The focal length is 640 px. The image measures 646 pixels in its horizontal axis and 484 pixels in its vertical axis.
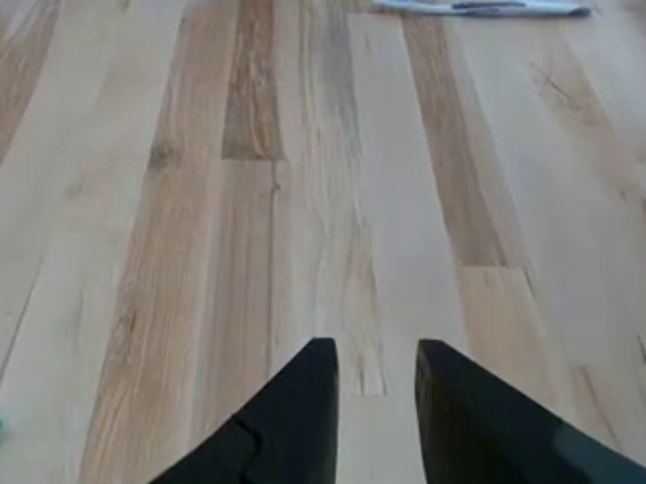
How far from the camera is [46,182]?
374 mm

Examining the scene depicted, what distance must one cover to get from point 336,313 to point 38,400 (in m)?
0.144

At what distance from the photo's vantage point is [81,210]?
361 mm

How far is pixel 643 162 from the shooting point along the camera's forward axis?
1.369 ft

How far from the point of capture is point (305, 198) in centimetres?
37.7

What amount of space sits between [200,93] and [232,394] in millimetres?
232

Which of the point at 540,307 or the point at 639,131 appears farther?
the point at 639,131

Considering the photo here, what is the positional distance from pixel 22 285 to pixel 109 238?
5.0 centimetres

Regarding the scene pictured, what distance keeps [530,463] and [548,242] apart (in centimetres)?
31.9

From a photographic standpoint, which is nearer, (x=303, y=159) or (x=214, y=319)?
(x=214, y=319)

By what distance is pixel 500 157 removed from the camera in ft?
1.353

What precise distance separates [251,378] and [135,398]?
0.053 m

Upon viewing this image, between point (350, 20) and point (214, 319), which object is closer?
point (214, 319)

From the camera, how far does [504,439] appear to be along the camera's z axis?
6.9cm

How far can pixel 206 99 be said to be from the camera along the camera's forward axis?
436 millimetres

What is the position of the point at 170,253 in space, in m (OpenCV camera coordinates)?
(-0.082, 0.006, 0.343)

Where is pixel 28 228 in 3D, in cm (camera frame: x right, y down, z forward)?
(-16.2, -0.7, 34.9)

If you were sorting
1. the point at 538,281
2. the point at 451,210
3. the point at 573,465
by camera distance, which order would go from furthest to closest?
1. the point at 451,210
2. the point at 538,281
3. the point at 573,465

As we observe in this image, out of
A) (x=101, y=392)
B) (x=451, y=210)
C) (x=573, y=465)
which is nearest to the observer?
(x=573, y=465)

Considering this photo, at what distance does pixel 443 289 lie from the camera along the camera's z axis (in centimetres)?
33.7

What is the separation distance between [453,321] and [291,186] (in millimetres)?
126

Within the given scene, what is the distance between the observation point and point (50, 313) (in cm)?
31.3

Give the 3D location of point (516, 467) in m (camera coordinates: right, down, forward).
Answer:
(0.019, 0.023, 0.064)
